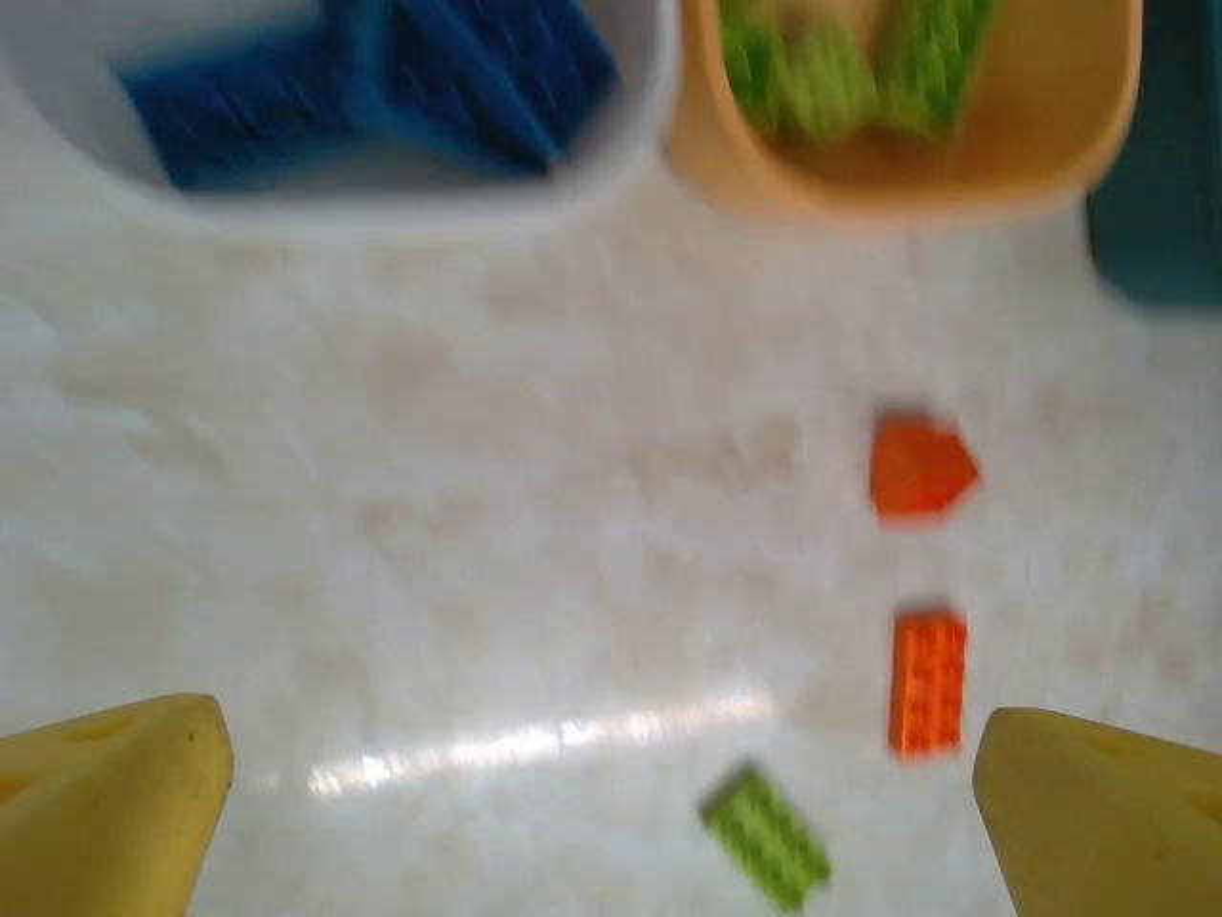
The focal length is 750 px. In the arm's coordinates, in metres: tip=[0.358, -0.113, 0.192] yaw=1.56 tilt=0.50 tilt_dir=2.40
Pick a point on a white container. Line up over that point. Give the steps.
White container: pixel (62, 42)
Spot straight below the gripper: (426, 520)
Error right in the picture ≈ -0.093 m
Error up in the picture ≈ 0.133 m
Picture right, in the arm's axes = (cos(yaw), sin(yaw)) = (cos(1.56), sin(1.56)) = (0.011, 1.000)
Picture up, in the arm's axes = (-sin(yaw), cos(yaw)) = (-1.000, 0.011)
Move = error right × picture right + error up × picture up = -0.093 × (0.011, 1.000) + 0.133 × (-1.000, 0.011) = (-0.134, -0.092) m
Target = tip + move = (0.358, -0.113) + (-0.134, -0.092) = (0.224, -0.205) m
Length of the move = √((-0.134)² + (-0.092)²) = 0.163 m
Lined up already (within 0.02 m)? 0.163 ≥ 0.02, so no
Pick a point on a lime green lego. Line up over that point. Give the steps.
Lime green lego: pixel (757, 826)
Spot straight below the gripper: (426, 520)
Error right in the picture ≈ 0.130 m
Error up in the picture ≈ -0.134 m
Picture right, in the arm's axes = (cos(yaw), sin(yaw)) = (cos(1.56), sin(1.56)) = (0.011, 1.000)
Picture up, in the arm's axes = (-sin(yaw), cos(yaw)) = (-1.000, 0.011)
Move = error right × picture right + error up × picture up = 0.130 × (0.011, 1.000) + (-0.134) × (-1.000, 0.011) = (0.135, 0.129) m
Target = tip + move = (0.358, -0.113) + (0.135, 0.129) = (0.493, 0.016) m
Length of the move = √(0.135² + 0.129²) = 0.187 m
Lined up already (within 0.02 m)? 0.187 ≥ 0.02, so no
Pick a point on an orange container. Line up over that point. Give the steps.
Orange container: pixel (1051, 109)
Spot straight below the gripper: (426, 520)
Error right in the picture ≈ 0.219 m
Error up in the picture ≈ 0.148 m
Picture right, in the arm's axes = (cos(yaw), sin(yaw)) = (cos(1.56), sin(1.56)) = (0.011, 1.000)
Picture up, in the arm's axes = (-sin(yaw), cos(yaw)) = (-1.000, 0.011)
Move = error right × picture right + error up × picture up = 0.219 × (0.011, 1.000) + 0.148 × (-1.000, 0.011) = (-0.146, 0.221) m
Target = tip + move = (0.358, -0.113) + (-0.146, 0.221) = (0.212, 0.108) m
Length of the move = √((-0.146)² + 0.221²) = 0.265 m
Lined up already (within 0.02 m)? 0.265 ≥ 0.02, so no
